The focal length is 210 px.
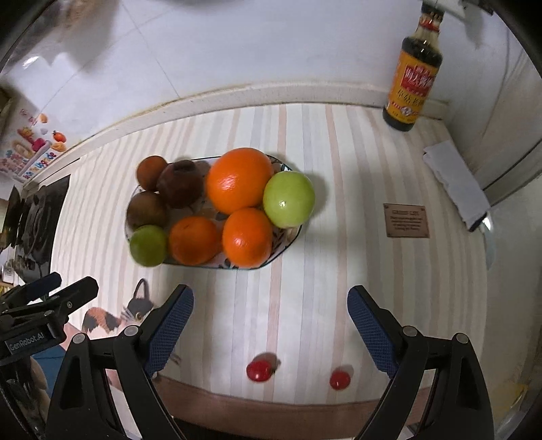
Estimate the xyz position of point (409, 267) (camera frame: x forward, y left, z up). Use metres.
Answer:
(0.232, -0.186, -0.050)

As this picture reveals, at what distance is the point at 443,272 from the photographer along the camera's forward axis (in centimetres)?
22.0

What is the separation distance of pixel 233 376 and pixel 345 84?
488mm

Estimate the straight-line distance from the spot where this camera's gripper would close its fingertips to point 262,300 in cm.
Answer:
13.1

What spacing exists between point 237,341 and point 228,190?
18.5cm

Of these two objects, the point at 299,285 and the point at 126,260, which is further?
the point at 126,260

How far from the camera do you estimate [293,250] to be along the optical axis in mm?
262

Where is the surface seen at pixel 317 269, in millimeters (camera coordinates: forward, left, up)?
(251, -59, -48)

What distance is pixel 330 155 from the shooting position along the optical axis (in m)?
0.294

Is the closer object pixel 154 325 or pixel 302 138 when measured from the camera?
pixel 154 325

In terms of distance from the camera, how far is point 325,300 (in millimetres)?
239

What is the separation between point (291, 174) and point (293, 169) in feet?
0.300

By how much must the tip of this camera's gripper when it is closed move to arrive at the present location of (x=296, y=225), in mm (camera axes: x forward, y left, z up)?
(87, -27, 42)

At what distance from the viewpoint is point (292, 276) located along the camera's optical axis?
0.253 m

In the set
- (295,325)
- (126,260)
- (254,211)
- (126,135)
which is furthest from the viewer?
(126,135)

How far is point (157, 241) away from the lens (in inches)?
8.67

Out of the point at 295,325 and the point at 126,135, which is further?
the point at 126,135

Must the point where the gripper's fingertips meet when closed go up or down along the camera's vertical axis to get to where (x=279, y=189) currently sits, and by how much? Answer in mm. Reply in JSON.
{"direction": "up", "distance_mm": 78}

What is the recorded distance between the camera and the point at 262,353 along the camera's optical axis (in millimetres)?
230

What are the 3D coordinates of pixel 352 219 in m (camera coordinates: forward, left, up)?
(0.262, -0.110, 0.015)

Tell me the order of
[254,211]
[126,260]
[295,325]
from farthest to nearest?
[126,260] → [295,325] → [254,211]

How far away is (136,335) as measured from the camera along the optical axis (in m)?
0.066

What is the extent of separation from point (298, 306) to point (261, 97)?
13.81 inches

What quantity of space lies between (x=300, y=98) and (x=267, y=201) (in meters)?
0.247

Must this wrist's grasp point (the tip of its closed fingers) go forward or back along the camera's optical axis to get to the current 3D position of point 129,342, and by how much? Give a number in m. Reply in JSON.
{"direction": "back", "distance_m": 0.068}

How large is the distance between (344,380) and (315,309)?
10.1 cm

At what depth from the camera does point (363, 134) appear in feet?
0.978
